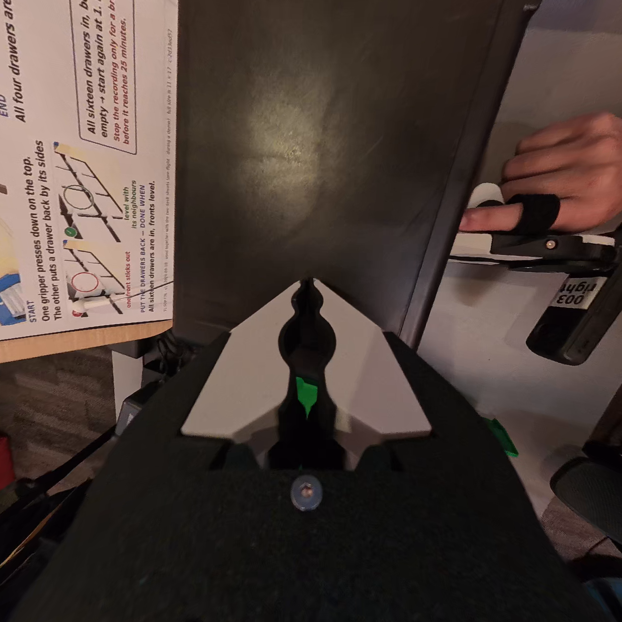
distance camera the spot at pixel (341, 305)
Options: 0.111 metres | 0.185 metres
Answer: 0.111 metres
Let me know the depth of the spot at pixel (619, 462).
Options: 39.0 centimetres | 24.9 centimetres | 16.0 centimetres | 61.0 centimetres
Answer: 39.0 centimetres
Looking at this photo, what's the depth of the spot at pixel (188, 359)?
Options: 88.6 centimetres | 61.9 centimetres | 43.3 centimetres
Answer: 43.3 centimetres
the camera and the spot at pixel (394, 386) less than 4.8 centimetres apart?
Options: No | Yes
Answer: No
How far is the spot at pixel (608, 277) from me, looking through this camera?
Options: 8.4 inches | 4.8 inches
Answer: 8.4 inches
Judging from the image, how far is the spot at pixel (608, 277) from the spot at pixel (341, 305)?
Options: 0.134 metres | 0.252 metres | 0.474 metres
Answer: 0.252 metres
